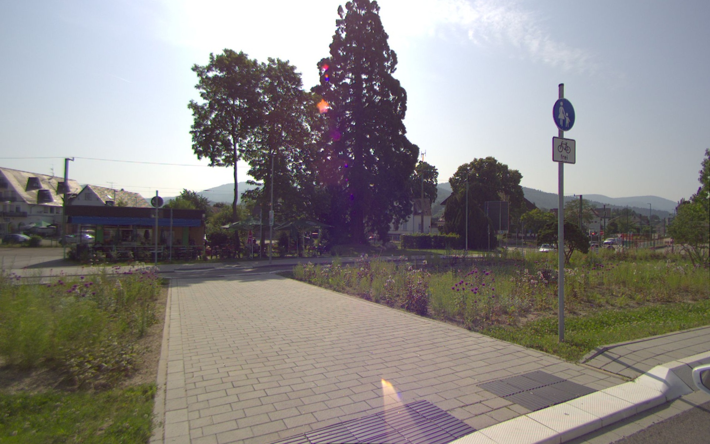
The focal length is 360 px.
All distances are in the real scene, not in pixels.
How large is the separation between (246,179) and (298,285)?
23.8 metres

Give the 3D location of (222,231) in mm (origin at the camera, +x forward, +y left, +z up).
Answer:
(32368, 12067, -557)

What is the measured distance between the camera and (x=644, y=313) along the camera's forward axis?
278 inches

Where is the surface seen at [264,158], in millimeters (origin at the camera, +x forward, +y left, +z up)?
(29050, 7446, 5065)

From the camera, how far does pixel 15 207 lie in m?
77.6

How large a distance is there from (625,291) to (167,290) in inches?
463

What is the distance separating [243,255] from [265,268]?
7.56 m

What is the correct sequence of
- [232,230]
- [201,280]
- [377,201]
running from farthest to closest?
[377,201] > [232,230] > [201,280]

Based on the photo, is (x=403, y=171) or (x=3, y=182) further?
(x=3, y=182)

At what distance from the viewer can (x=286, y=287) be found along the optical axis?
10227 millimetres

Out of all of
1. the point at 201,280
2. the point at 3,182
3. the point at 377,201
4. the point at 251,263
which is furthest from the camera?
the point at 3,182

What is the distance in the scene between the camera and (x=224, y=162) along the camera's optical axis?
31110mm

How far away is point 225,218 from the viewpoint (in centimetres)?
3560

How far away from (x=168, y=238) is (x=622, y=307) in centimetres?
2816

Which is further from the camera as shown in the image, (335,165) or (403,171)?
(403,171)

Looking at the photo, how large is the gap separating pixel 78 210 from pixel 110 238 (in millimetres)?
3585

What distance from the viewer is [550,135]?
15.5 ft

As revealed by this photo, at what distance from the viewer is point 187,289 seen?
32.7 ft

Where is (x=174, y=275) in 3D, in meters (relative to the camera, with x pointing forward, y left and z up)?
(13.83, 6.97, -1.87)

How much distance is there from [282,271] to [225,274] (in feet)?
7.79

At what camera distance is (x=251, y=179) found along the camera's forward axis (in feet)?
107

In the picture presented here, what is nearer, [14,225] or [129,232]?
[129,232]

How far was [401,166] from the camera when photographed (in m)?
41.1
